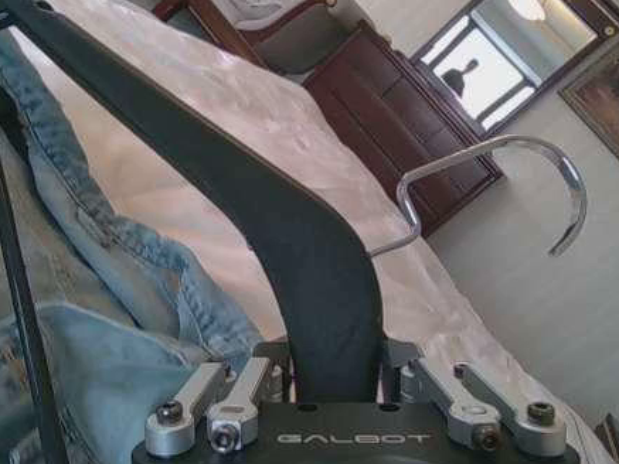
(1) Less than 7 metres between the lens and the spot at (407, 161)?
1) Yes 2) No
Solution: 1) Yes
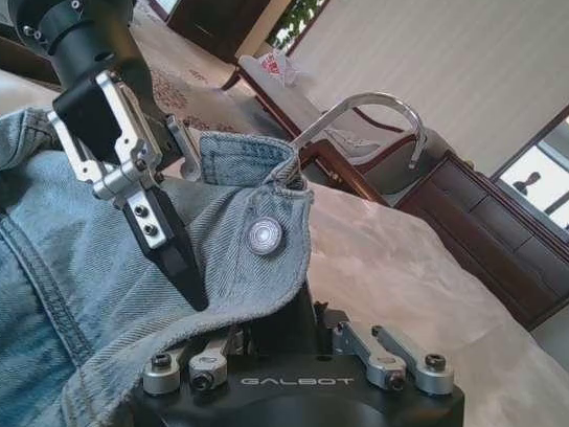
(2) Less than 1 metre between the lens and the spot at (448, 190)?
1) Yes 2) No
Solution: 2) No
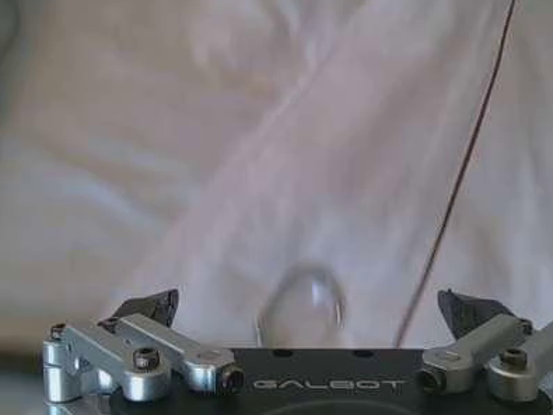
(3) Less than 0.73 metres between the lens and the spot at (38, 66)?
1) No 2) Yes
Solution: 2) Yes
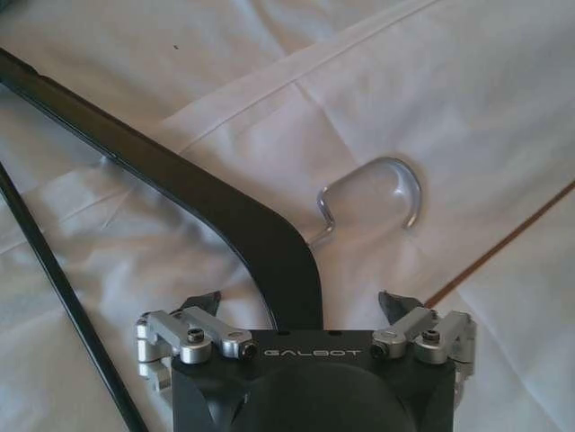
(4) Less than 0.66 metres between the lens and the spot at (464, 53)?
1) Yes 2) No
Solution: 1) Yes
